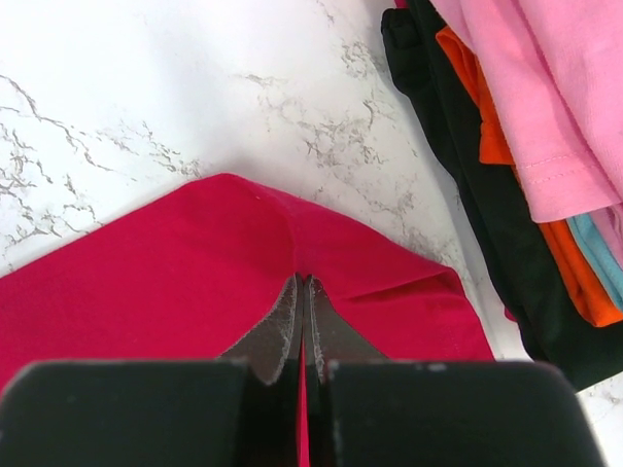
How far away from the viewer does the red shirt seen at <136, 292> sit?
19.6 cm
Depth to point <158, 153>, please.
19.8 cm
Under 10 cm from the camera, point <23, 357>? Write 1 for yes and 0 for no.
0
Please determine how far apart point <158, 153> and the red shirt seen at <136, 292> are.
6.9 cm
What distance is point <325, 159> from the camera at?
20.5 cm
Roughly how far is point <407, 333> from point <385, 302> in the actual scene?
1.9 cm
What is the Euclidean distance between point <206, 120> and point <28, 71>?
8.8 cm
